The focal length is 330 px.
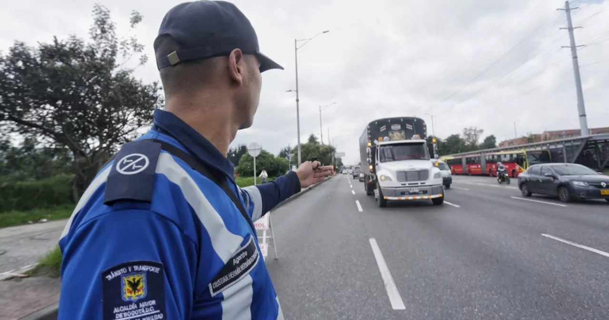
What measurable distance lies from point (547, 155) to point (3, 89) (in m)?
33.0

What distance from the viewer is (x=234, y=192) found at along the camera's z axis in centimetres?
119

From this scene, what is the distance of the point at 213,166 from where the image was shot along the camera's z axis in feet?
3.51

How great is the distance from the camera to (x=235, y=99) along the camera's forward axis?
127 centimetres

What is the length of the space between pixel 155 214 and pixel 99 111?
1227 centimetres

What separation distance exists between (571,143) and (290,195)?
2893 centimetres

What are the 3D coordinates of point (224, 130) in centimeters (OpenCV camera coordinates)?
(-30, -11, 125)

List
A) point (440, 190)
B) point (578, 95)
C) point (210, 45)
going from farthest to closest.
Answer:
point (578, 95) → point (440, 190) → point (210, 45)

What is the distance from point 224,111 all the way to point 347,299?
3312 millimetres

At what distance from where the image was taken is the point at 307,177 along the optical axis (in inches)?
99.7

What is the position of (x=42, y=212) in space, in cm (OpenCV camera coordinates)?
(-1069, 212, 1362)

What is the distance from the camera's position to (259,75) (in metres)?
1.42

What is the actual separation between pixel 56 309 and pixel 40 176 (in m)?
13.6

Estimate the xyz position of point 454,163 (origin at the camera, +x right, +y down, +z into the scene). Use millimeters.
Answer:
(19208, 396, 42781)

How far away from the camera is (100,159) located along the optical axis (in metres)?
12.6

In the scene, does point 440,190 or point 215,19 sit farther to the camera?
point 440,190

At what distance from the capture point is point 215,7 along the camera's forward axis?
1176mm

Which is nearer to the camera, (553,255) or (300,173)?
(300,173)

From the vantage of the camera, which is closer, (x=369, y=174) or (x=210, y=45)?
(x=210, y=45)

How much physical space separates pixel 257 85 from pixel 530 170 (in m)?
15.9

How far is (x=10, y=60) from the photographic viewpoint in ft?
30.9

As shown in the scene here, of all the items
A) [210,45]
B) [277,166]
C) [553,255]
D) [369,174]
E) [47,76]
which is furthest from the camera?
[277,166]

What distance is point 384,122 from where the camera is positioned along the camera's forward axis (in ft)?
49.9
